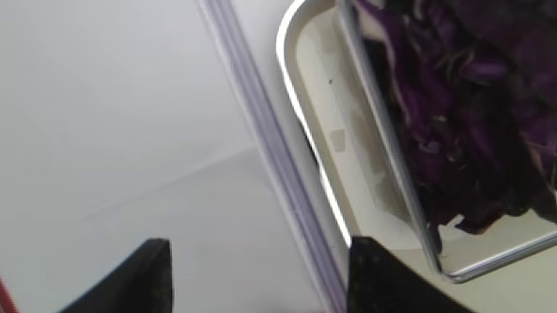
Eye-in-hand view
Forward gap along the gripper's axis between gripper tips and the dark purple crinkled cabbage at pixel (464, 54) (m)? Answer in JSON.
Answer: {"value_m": 0.100}
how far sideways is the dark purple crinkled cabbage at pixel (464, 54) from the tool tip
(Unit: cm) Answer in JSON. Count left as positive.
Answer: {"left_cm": -8.9}
